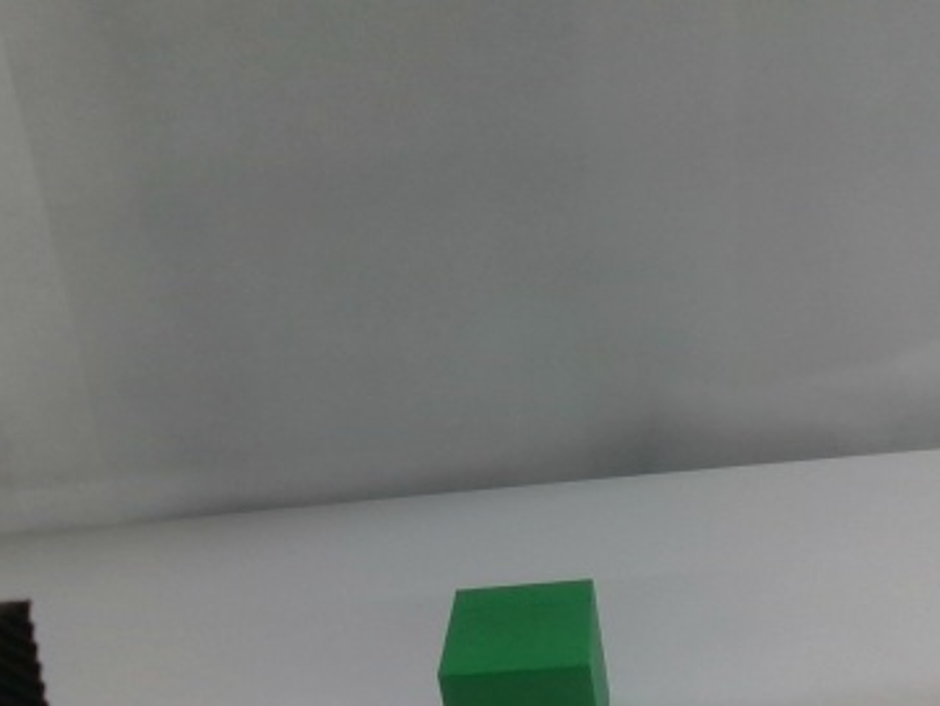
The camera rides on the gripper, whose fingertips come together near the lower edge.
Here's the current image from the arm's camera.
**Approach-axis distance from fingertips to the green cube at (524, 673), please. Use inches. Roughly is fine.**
8

